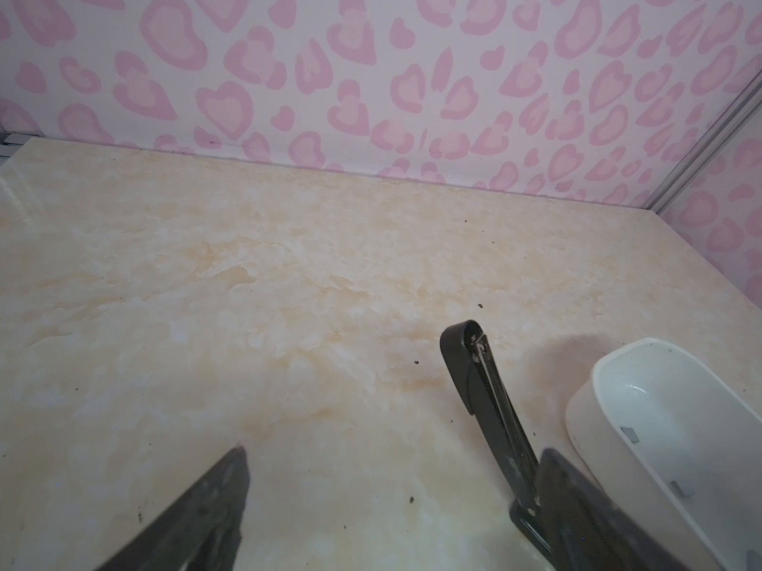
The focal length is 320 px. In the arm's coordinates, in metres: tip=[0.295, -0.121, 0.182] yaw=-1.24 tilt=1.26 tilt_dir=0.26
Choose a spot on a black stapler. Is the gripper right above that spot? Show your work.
Black stapler: at (485, 394)
Spot straight below the gripper: (324, 560)
Error right in the picture: about 0.093 m
Error up in the picture: about 0.078 m
Picture right, in the arm's axes = (cos(yaw), sin(yaw)) = (cos(-1.24), sin(-1.24)) = (0.325, -0.946)
Picture up, in the arm's axes = (-sin(yaw), cos(yaw)) = (0.946, 0.325)
Move = error right * picture right + error up * picture up = 0.093 * (0.325, -0.946) + 0.078 * (0.946, 0.325) = (0.104, -0.063) m
New position = tip + move = (0.295, -0.121) + (0.104, -0.063) = (0.399, -0.184) m
Distance to move = sqrt(0.104^2 + (-0.063)^2) = 0.122 m
Lined up (within 0.02 m)? 0.122 >= 0.02, so no
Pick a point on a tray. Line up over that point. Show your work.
Tray: at (585, 419)
Spot straight below the gripper: (324, 560)
Error right in the picture: about 0.214 m
Error up in the picture: about 0.090 m
Picture right, in the arm's axes = (cos(yaw), sin(yaw)) = (cos(-1.24), sin(-1.24)) = (0.325, -0.946)
Picture up, in the arm's axes = (-sin(yaw), cos(yaw)) = (0.946, 0.325)
Move = error right * picture right + error up * picture up = 0.214 * (0.325, -0.946) + 0.090 * (0.946, 0.325) = (0.155, -0.173) m
New position = tip + move = (0.295, -0.121) + (0.155, -0.173) = (0.450, -0.294) m
Distance to move = sqrt(0.155^2 + (-0.173)^2) = 0.232 m
Lined up before the move (within 0.02 m)? 0.232 >= 0.02, so no
